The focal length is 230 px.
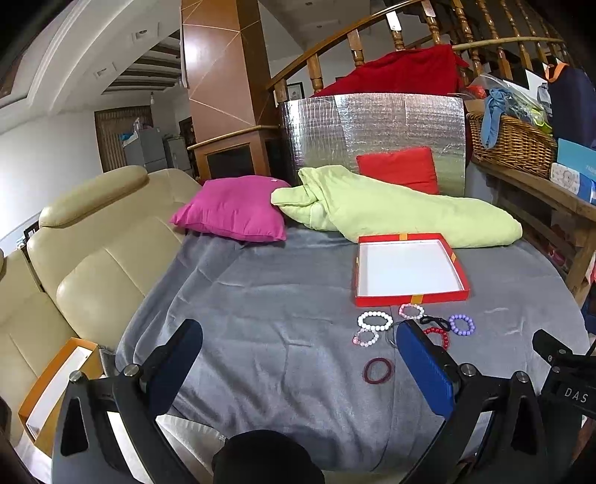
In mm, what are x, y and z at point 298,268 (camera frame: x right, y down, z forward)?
(3, 35, 648)

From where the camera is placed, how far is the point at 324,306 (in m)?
0.490

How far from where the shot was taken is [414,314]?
1.357 feet

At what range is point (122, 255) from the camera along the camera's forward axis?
0.553 metres

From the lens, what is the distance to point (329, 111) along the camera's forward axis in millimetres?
1020

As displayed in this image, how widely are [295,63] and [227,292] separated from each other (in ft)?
4.052

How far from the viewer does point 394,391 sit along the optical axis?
290mm

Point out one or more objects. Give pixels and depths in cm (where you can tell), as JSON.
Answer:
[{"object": "black hair tie", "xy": [434, 320]}, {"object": "pink pillow", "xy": [235, 212], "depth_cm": 73.2}, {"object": "beige sofa", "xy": [93, 253]}, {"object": "green quilt", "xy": [391, 209], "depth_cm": 63.4}, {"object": "shallow red box", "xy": [410, 298], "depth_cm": 43.4}, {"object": "dark red ring", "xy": [378, 369]}]

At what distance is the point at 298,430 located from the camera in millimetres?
278

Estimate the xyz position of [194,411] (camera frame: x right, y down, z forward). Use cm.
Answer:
(-18.8, 28.3, 31.5)

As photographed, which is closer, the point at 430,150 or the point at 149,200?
the point at 149,200

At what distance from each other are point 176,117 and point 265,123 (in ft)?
14.677

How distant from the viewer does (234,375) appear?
369mm

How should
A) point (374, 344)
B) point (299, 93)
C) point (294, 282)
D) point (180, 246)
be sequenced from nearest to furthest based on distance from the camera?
point (374, 344) < point (294, 282) < point (180, 246) < point (299, 93)

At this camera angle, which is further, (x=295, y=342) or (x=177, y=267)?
(x=177, y=267)

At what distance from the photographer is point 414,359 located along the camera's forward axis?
0.088m

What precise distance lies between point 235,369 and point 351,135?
1.160 m

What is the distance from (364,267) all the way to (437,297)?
0.713 feet
